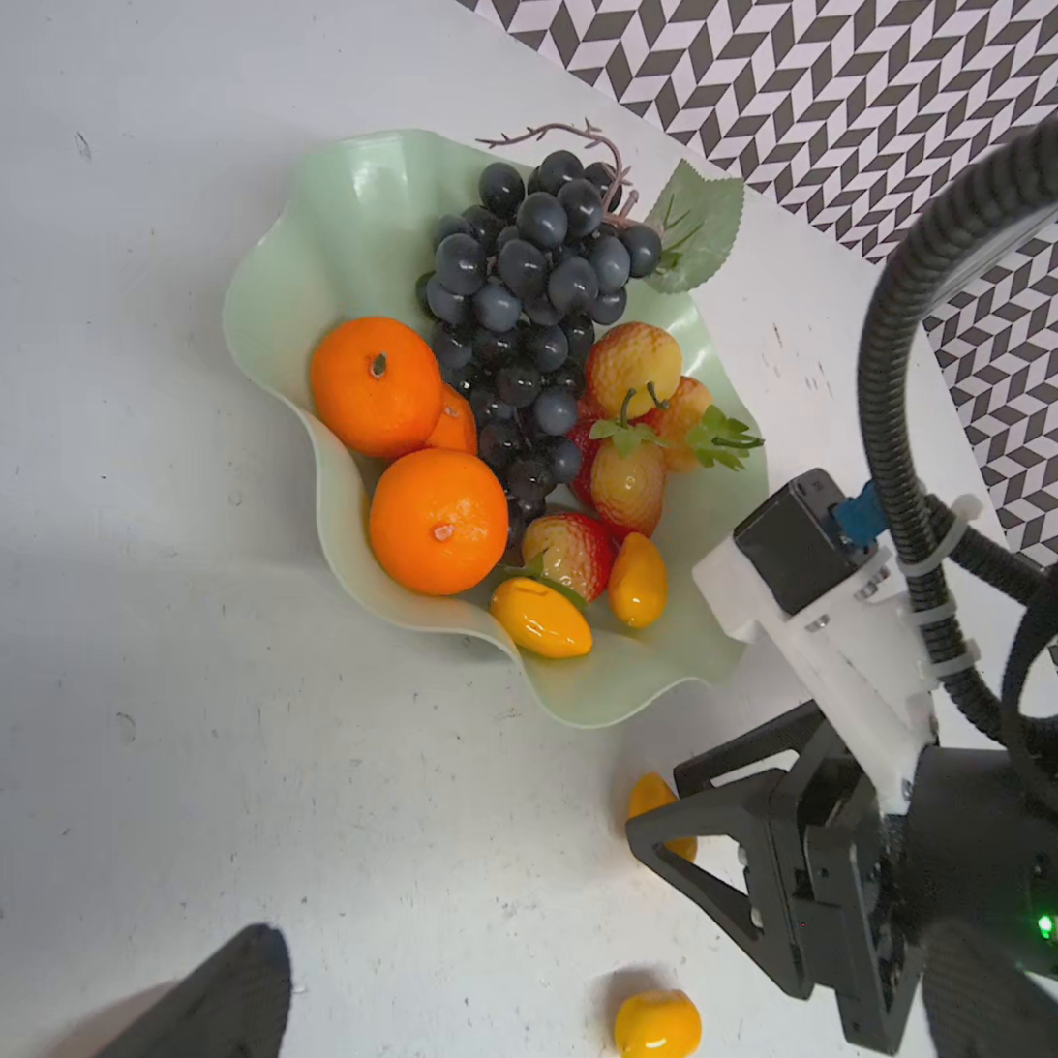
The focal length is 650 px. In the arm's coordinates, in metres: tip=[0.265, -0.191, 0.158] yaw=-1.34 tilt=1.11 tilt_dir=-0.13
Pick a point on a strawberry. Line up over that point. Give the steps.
Strawberry: at (568, 543)
Going straight down, the gripper lands at: (304, 952)
Gap right in the picture ≈ 0.065 m
Gap up in the picture ≈ 0.133 m
Picture right, in the arm's axes = (cos(yaw), sin(yaw)) = (cos(-1.34), sin(-1.34)) = (0.229, -0.973)
Picture up, in the arm's axes = (-sin(yaw), cos(yaw)) = (0.973, 0.229)
Move = gap right * picture right + gap up * picture up = 0.065 * (0.229, -0.973) + 0.133 * (0.973, 0.229) = (0.144, -0.033) m
New position = tip + move = (0.265, -0.191) + (0.144, -0.033) = (0.409, -0.224) m
Length of the move = sqrt(0.144^2 + (-0.033)^2) = 0.148 m
Lined up before moving (within 0.02 m)? 0.148 >= 0.02, so no
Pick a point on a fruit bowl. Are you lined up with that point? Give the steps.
Fruit bowl: at (343, 253)
Going straight down, the gripper lands at: (304, 952)
Gap right in the picture ≈ -0.042 m, ignoring height (the point only appears right of the landing spot because of the viewpoint)
Gap up in the picture ≈ 0.205 m
Picture right, in the arm's axes = (cos(yaw), sin(yaw)) = (cos(-1.34), sin(-1.34)) = (0.229, -0.973)
Picture up, in the arm's axes = (-sin(yaw), cos(yaw)) = (0.973, 0.229)
Move = gap right * picture right + gap up * picture up = -0.042 * (0.229, -0.973) + 0.205 * (0.973, 0.229) = (0.190, 0.088) m
New position = tip + move = (0.265, -0.191) + (0.190, 0.088) = (0.455, -0.103) m
Length of the move = sqrt(0.190^2 + 0.088^2) = 0.209 m
Lined up (within 0.02 m)? 0.209 >= 0.02, so no
